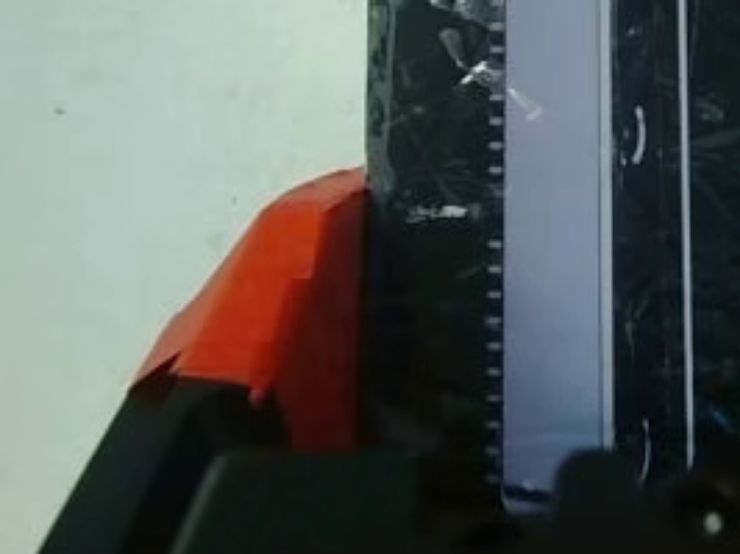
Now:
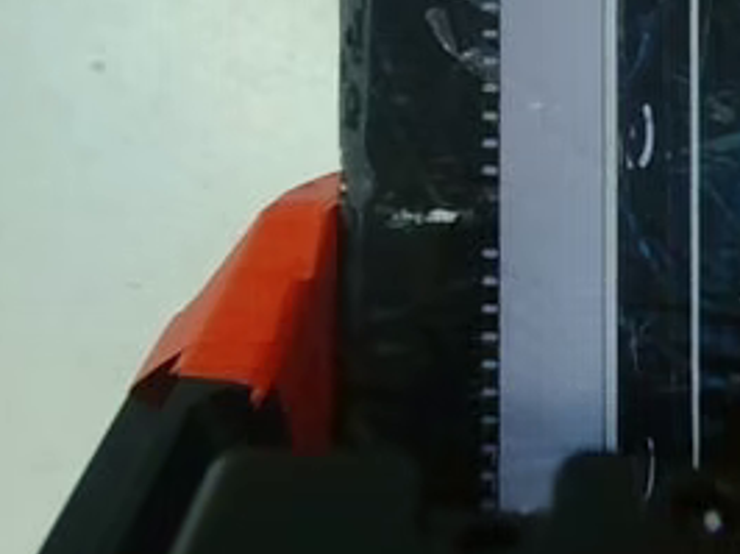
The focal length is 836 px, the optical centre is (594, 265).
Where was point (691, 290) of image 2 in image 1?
moved
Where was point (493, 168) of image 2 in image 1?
moved
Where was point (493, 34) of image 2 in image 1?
moved
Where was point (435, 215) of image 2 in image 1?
moved
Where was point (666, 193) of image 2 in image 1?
moved
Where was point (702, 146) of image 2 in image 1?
moved
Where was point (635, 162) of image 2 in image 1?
moved
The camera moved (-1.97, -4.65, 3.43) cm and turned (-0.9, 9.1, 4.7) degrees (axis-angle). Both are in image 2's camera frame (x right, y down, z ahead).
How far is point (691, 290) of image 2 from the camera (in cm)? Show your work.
In image 1: it moved, so can't triangulate
Depth ~ 10.2 cm
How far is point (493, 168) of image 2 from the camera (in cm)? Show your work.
In image 1: it moved, so can't triangulate
Depth ~ 10.2 cm
